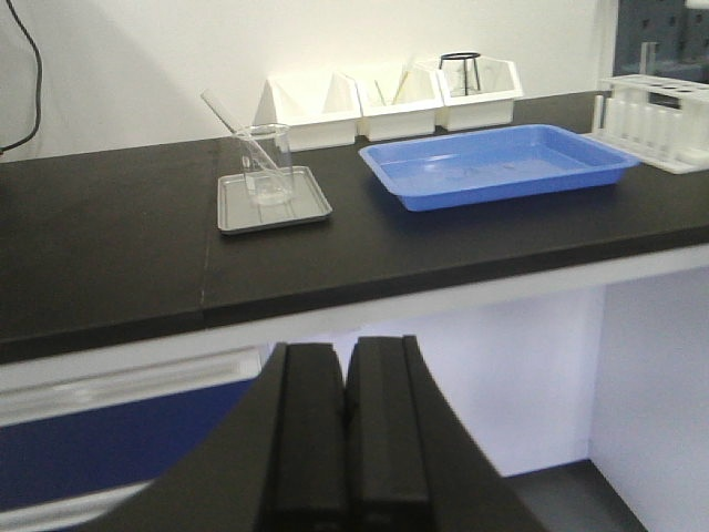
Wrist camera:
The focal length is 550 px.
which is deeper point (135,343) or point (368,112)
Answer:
point (368,112)
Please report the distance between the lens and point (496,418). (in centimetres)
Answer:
114.9
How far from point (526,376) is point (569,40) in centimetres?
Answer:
76.7
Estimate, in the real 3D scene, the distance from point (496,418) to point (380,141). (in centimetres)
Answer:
62.8
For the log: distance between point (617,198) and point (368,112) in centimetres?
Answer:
48.1
